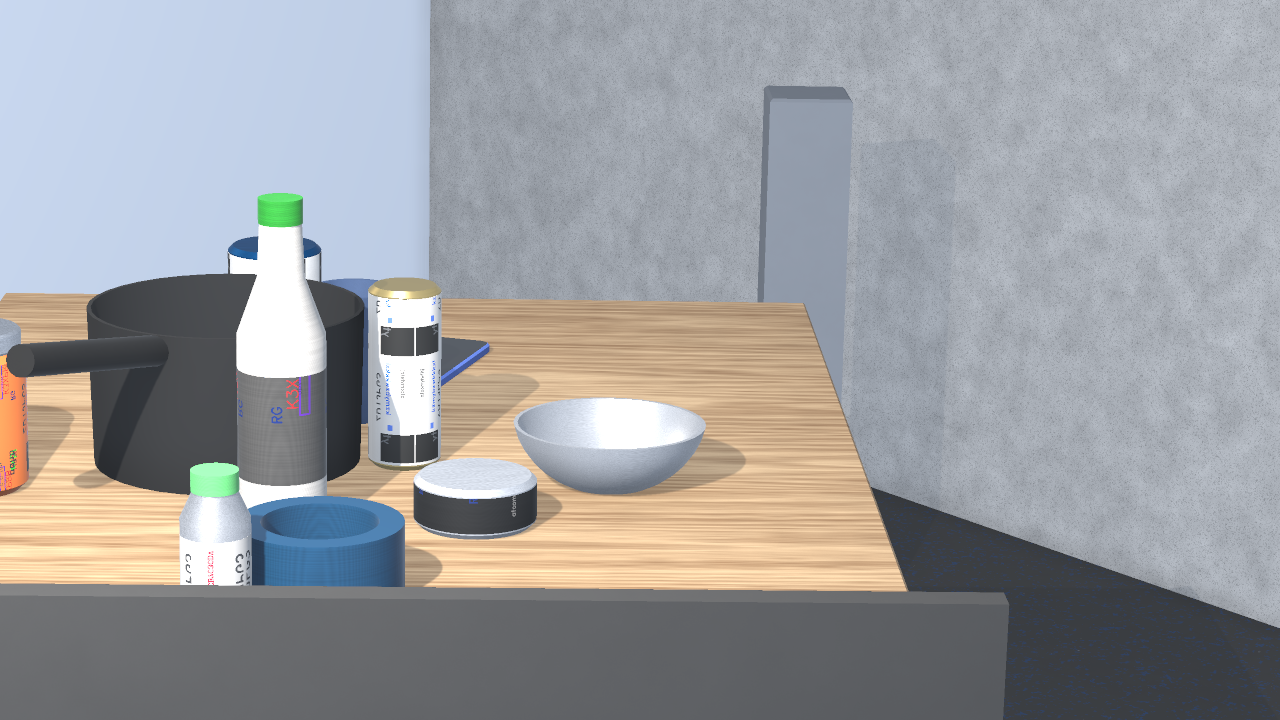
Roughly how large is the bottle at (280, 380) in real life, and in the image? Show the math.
True span ≈ 20.5 cm
Edge pixels: (279, 193), (282, 498)
Apparent span = sqrt((282 - 279)^2 + (498 - 193)^2) = 305 px
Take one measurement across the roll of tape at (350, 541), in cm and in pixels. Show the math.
True span ≈ 9.6 cm
Edge pixels: (252, 541), (404, 541)
Apparent span = 404 - 252 = 152 px
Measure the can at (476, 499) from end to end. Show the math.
True span ≈ 8.4 cm
Edge pixels: (413, 499), (536, 499)
Apparent span = 536 - 413 = 123 px
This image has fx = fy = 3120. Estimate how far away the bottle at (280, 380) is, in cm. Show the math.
Distance from the camera = focal length * true span / apparent span = 3120 * 20.5 / 305 = 209.7 cm
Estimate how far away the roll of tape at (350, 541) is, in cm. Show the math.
Distance from the camera = focal length * true span / apparent span = 3120 * 9.6 / 152 = 197.1 cm
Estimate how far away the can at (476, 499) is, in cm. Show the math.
Distance from the camera = focal length * true span / apparent span = 3120 * 8.4 / 123 = 213.1 cm
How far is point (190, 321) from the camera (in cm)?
236.1
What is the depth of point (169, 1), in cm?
584.2
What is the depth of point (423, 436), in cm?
226.7
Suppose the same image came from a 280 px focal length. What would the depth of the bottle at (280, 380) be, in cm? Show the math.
Distance from the camera = focal length * true span / apparent span = 280 * 20.5 / 305 = 18.8 cm
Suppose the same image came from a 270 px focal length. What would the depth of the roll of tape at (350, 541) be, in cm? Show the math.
Distance from the camera = focal length * true span / apparent span = 270 * 9.6 / 152 = 17.1 cm
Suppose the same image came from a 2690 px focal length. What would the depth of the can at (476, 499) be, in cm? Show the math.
Distance from the camera = focal length * true span / apparent span = 2690 * 8.4 / 123 = 183.7 cm
